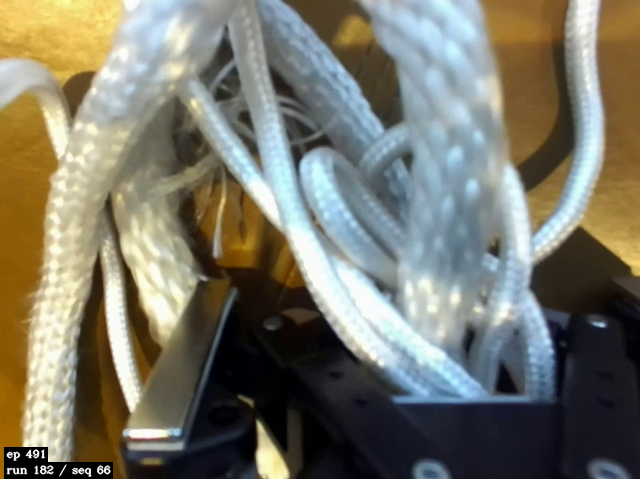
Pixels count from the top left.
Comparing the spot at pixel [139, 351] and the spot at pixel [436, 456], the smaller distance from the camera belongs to the spot at pixel [436, 456].
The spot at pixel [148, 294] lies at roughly 0.14 metres from the camera.
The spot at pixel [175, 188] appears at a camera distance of 0.13 metres.
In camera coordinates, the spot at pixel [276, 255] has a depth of 0.14 metres.
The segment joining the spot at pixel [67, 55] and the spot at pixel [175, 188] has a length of 0.04 metres.
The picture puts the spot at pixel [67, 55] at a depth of 0.13 metres.
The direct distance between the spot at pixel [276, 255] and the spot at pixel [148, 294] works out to 0.04 metres.
